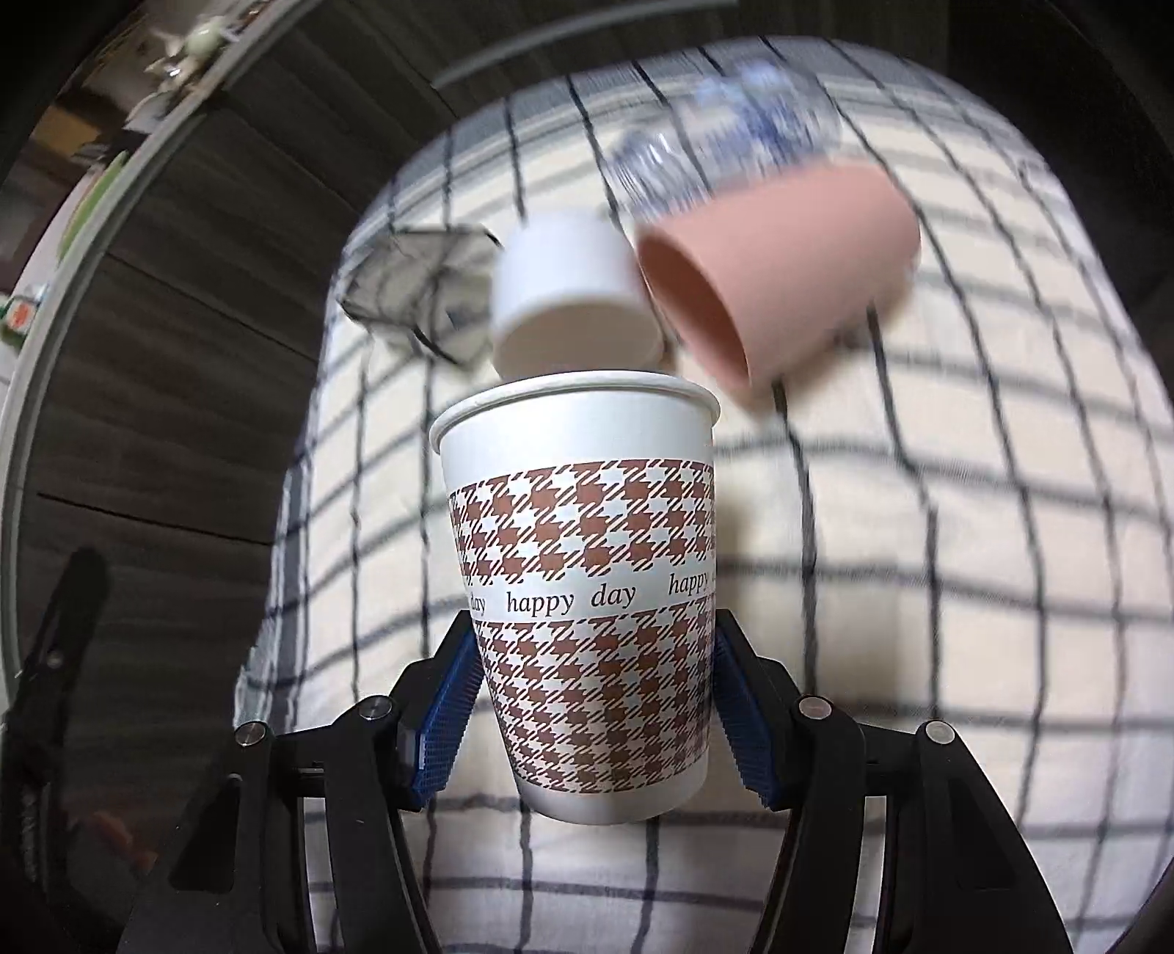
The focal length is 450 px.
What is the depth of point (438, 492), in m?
0.22
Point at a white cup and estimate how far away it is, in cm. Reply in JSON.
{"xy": [572, 306], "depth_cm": 14.8}
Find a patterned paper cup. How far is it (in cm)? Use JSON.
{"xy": [580, 481], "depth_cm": 8.4}
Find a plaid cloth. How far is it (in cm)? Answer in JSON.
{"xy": [943, 511], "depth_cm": 14.0}
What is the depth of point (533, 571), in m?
0.09
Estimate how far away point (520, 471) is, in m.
0.09
